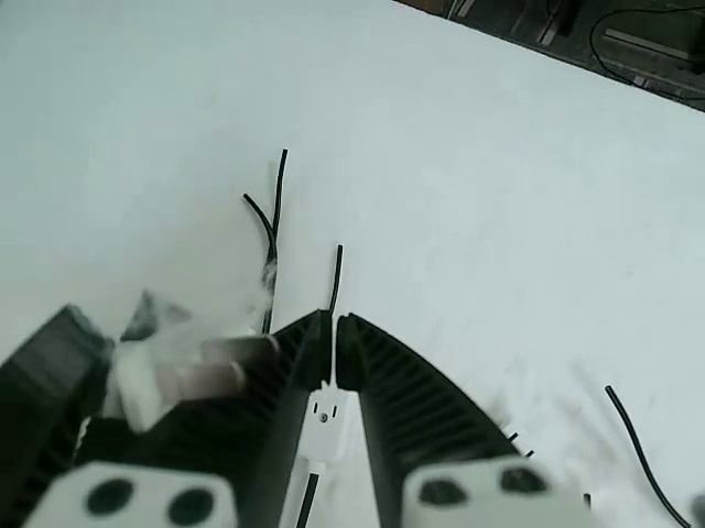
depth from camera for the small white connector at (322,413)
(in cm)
~32.5 cm.
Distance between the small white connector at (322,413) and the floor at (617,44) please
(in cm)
~130.1 cm.
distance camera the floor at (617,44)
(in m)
~1.241 m.
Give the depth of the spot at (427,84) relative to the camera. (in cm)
~41.1 cm.
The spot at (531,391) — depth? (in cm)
~31.8 cm.
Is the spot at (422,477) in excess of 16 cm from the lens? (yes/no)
No.
